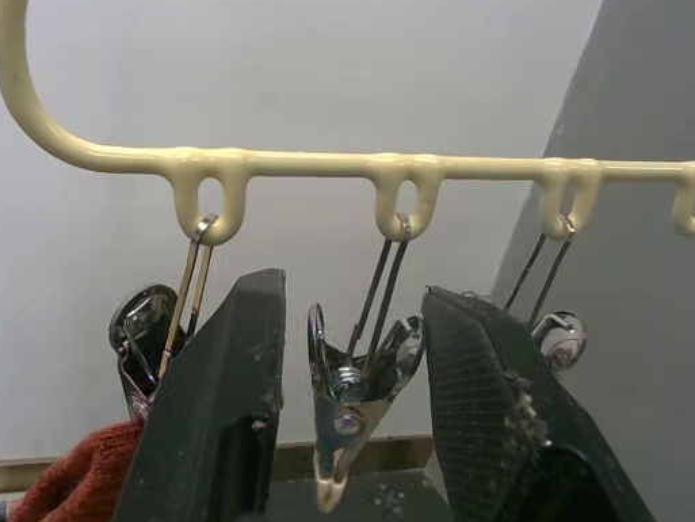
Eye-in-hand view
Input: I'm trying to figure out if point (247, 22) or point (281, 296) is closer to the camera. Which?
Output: point (281, 296)
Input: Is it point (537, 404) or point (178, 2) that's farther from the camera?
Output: point (178, 2)
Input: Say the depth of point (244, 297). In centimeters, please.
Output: ~8.5 cm
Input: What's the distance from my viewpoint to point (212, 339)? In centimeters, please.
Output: ~7.5 cm
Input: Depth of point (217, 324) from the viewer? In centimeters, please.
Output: ~7.9 cm
